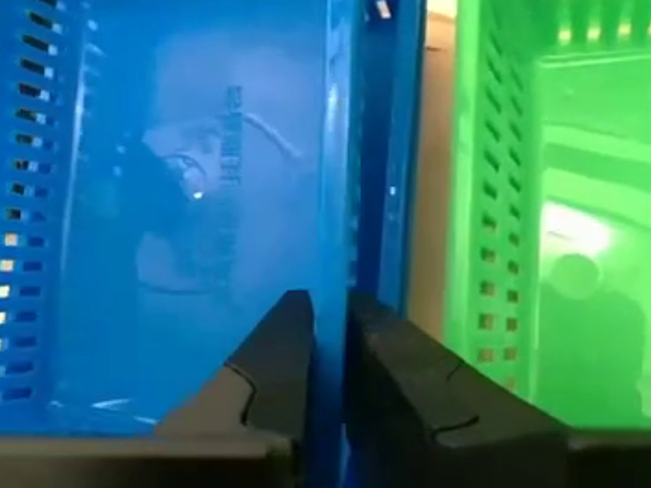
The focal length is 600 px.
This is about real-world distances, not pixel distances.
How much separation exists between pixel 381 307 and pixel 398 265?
0.034m

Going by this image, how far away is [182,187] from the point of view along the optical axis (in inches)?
7.20

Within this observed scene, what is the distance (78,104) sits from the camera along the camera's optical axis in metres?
0.194

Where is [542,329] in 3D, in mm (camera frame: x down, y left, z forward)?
(24, -61, 179)

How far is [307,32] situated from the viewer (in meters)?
0.178

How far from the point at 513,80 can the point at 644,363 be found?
0.083 metres

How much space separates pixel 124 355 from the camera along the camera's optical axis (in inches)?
7.09

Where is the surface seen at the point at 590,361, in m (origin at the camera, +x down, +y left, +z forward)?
(0.032, -0.072, 0.174)

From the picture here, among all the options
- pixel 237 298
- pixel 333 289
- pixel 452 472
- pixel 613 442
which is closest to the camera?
pixel 613 442

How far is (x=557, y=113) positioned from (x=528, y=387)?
0.081 metres

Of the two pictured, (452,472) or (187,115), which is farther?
(187,115)

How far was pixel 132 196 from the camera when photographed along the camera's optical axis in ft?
0.615

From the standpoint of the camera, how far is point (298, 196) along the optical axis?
6.77 inches

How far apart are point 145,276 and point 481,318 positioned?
0.329ft

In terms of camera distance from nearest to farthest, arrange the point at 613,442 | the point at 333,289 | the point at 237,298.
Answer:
1. the point at 613,442
2. the point at 333,289
3. the point at 237,298

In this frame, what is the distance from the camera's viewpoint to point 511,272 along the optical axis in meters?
0.163

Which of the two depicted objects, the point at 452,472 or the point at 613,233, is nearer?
the point at 452,472

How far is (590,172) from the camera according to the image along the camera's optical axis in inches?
7.12

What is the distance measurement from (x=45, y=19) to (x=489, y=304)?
16.6cm

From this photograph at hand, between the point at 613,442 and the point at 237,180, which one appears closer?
the point at 613,442

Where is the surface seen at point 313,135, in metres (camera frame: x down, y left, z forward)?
(-0.031, 0.004, 0.172)

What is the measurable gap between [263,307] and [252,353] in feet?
0.303

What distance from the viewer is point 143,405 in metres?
0.176
